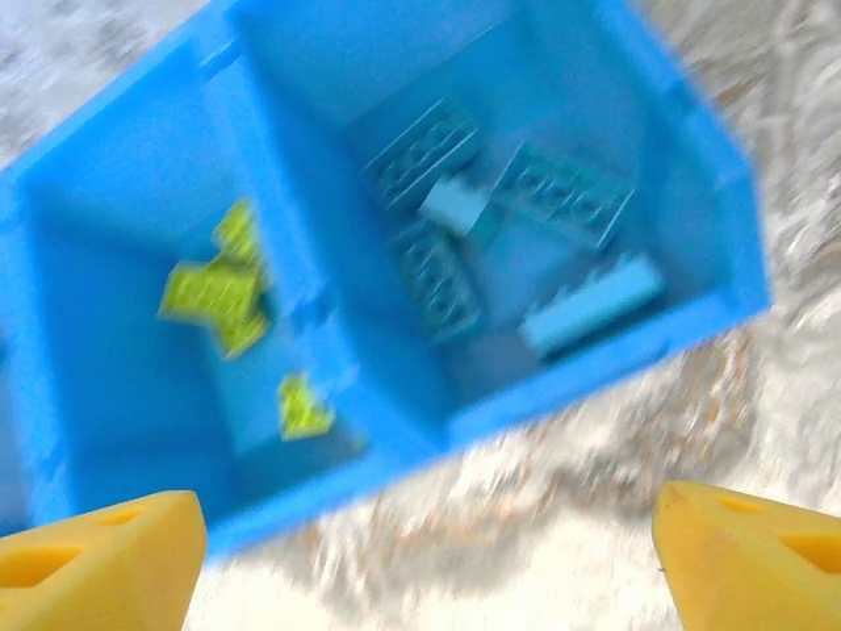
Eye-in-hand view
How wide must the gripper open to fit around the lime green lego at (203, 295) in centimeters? 3.6 centimeters
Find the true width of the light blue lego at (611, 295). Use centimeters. 2.0 centimeters
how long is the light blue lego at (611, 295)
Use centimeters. 6.7 centimeters
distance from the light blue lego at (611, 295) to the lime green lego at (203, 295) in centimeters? 25.0 centimeters
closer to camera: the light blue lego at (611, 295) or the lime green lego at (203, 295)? The light blue lego
